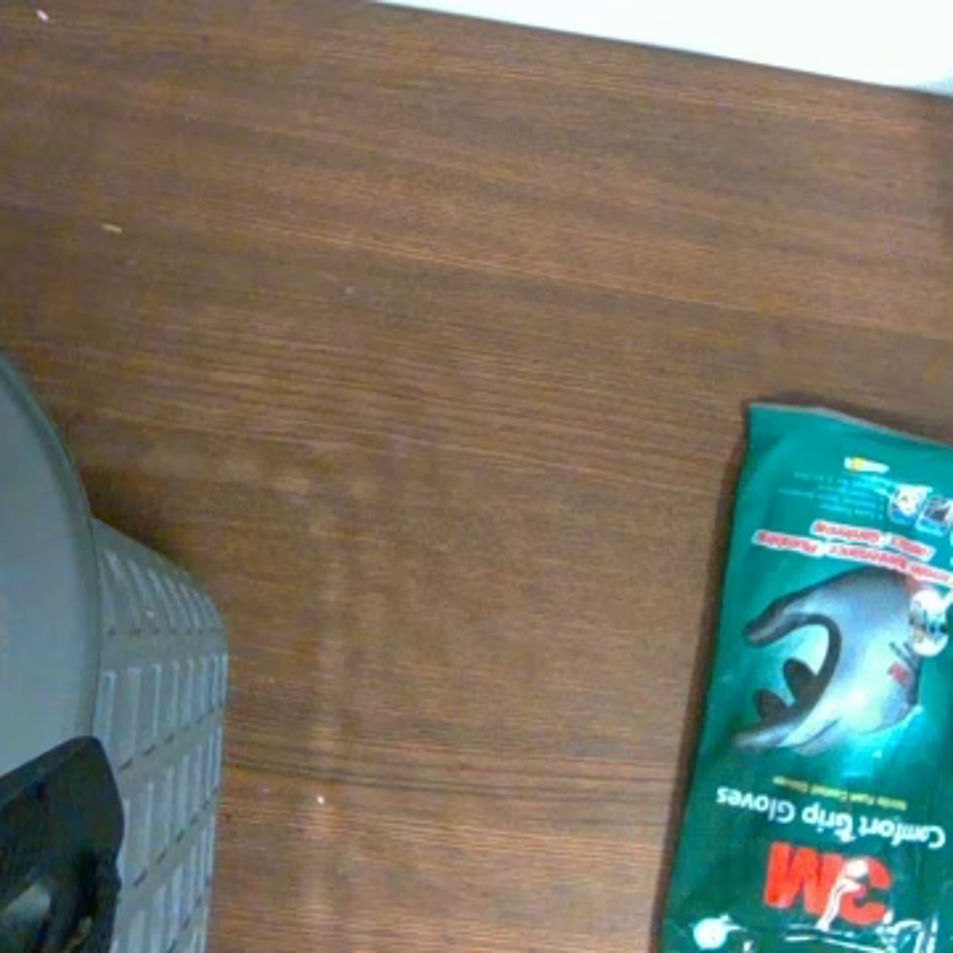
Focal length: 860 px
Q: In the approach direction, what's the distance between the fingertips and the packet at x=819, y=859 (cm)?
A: 21.6 centimetres more.
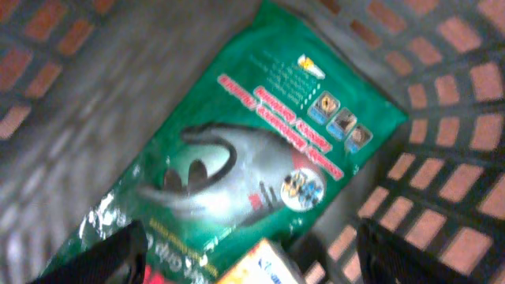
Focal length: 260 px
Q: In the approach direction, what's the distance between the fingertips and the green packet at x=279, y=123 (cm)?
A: 10.2 centimetres more.
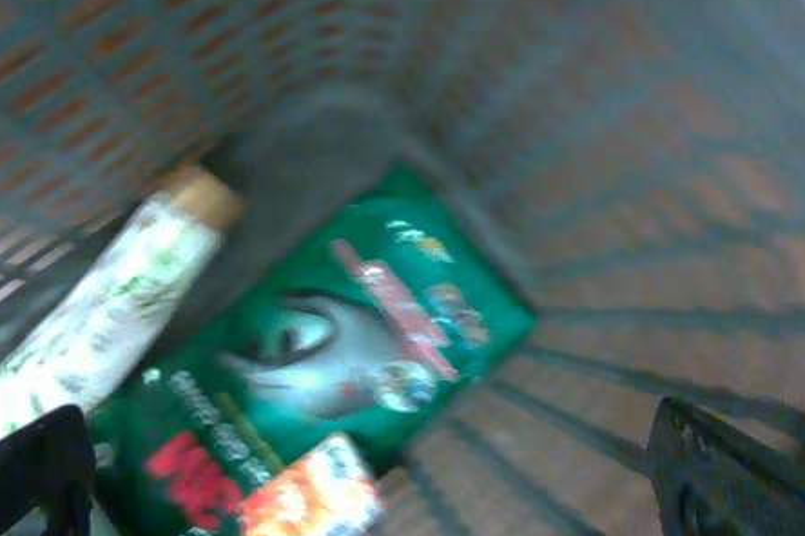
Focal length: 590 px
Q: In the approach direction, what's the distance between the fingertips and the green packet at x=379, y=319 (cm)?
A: 23.9 centimetres more.
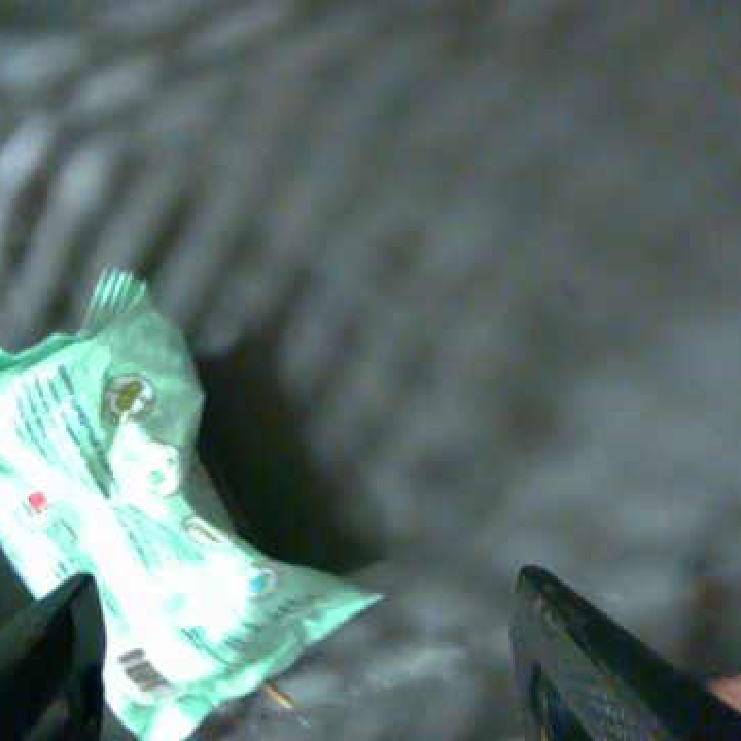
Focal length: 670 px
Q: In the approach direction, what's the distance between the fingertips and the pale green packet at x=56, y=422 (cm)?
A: 5.9 centimetres more.
